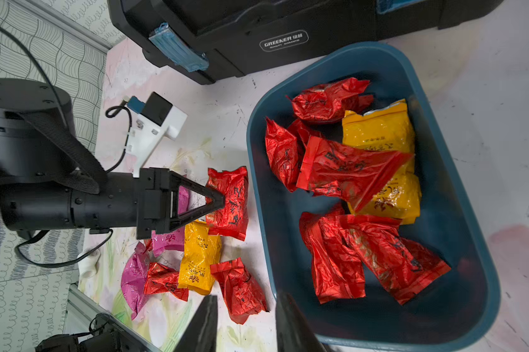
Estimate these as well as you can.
Q: Along the gripper's pointing axis, does a displacement of 2 inches leave the fingertips short of the plane level with the red tea bag at pixel (244, 295)? (yes/no)
A: Yes
Q: Which side of the yellow tea bag at pixel (201, 245) are the gripper jaws on in the image, right or left?
A: right
